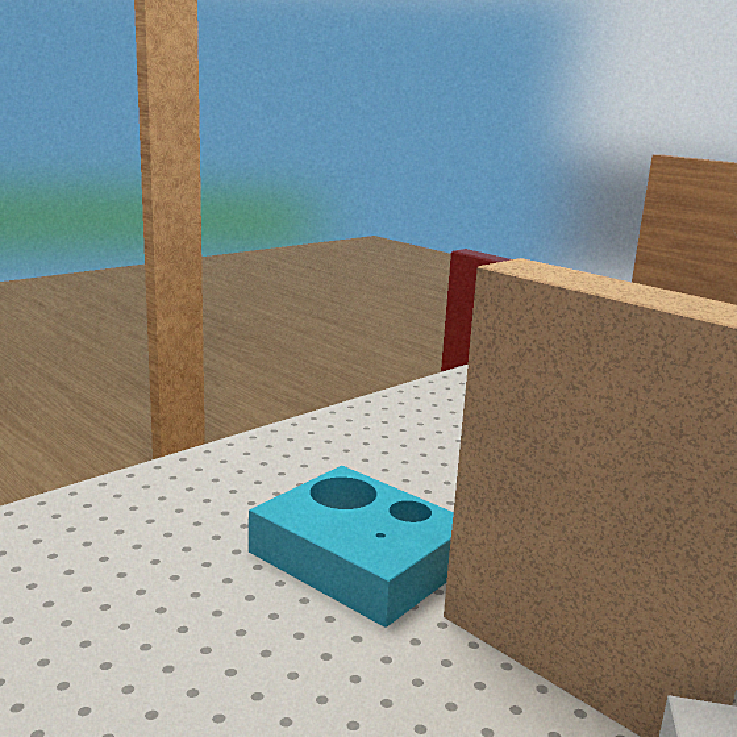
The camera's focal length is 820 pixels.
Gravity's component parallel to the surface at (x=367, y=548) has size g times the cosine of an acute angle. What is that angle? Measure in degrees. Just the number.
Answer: 90
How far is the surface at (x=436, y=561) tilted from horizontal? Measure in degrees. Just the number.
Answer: 90
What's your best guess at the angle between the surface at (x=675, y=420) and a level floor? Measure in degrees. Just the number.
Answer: 90
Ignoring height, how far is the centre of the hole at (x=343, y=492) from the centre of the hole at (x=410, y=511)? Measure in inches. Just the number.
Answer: 1.7
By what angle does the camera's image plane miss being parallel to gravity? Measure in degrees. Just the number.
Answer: 19
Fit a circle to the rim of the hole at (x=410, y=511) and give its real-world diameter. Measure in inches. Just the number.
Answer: 1.0
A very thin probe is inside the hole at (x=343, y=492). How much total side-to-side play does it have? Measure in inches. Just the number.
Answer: 1.6
